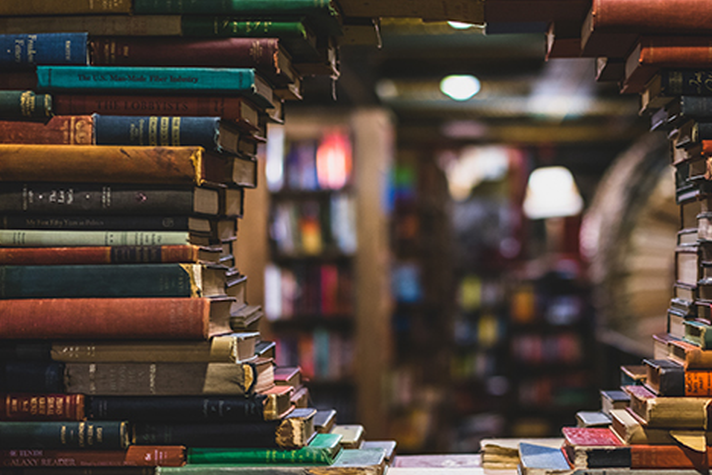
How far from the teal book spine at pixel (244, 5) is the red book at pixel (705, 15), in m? 0.467 metres
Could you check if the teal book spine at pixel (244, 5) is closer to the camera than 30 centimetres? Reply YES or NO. NO
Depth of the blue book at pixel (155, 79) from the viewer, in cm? 72.0 centimetres
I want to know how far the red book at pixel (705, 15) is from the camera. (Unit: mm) 717 millimetres
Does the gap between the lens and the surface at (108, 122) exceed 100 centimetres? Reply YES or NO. NO
